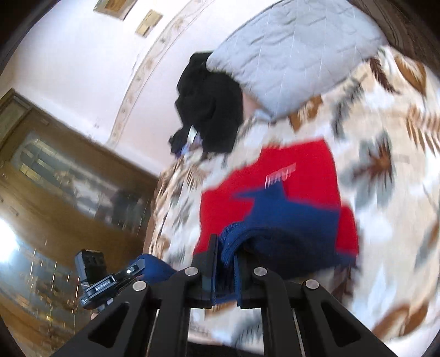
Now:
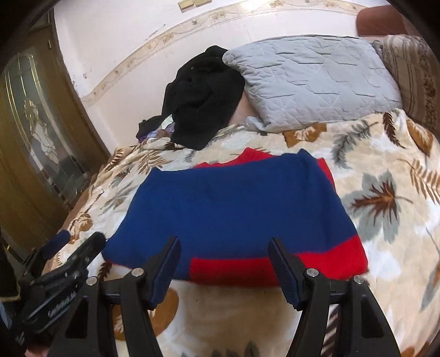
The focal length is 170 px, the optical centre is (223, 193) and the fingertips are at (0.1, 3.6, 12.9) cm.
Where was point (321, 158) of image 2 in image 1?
[321, 137]
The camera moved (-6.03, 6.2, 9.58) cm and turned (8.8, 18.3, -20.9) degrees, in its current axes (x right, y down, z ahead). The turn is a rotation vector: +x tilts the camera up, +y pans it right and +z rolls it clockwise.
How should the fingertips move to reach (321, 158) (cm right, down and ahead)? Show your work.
Match in image 1: (321, 137)
Lens distortion: too large to triangulate
Depth ≈ 27.7 cm
Right of the camera ≈ 18.6 cm
Down from the camera ≈ -6.6 cm
Offset = (right, down, depth) - fingertips = (18.6, -6.6, 27.7) - (0.1, 3.6, 12.9) = (18.5, -10.2, 14.8) cm
Between the fingers? no
